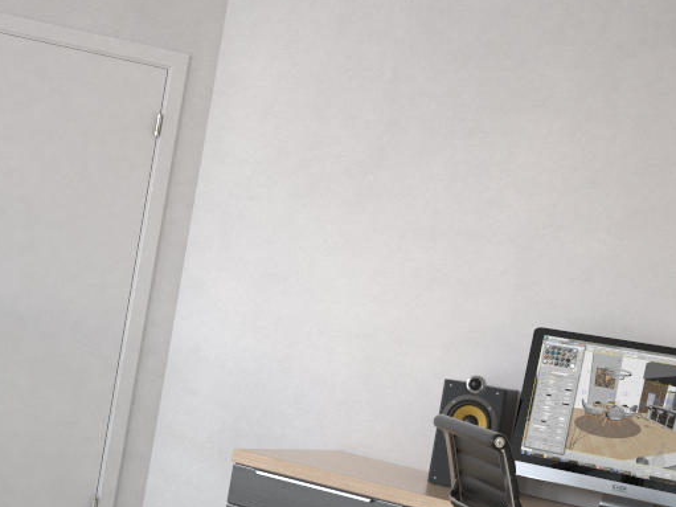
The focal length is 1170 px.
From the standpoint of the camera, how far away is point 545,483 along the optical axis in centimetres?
370

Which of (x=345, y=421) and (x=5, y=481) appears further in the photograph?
(x=5, y=481)

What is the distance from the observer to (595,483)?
3432 millimetres

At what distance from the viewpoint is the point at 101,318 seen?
14.9ft

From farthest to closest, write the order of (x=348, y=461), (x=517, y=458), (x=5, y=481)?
(x=5, y=481), (x=348, y=461), (x=517, y=458)

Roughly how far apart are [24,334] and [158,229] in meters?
0.65

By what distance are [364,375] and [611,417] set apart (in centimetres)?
98

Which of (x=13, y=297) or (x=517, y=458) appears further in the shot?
(x=13, y=297)

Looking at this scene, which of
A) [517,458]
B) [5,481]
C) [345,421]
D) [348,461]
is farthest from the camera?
[5,481]

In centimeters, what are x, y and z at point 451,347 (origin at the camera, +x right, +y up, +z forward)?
(38, -32, 395)

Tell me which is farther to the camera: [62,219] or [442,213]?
[62,219]

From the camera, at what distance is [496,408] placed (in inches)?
140

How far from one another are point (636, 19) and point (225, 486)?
2.20 m

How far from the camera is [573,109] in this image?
12.6ft

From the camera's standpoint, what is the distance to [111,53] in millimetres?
4591

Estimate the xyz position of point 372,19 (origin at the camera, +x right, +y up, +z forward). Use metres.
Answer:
(0.13, 0.84, 4.33)

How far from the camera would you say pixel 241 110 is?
4586mm

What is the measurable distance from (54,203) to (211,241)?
61 centimetres

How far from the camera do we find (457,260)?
4.00m

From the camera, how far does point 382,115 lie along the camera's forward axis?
4.24 metres

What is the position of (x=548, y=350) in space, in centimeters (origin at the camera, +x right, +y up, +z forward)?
(65, -30, 360)

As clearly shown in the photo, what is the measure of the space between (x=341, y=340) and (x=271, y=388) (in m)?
0.35

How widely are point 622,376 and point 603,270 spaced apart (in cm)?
39
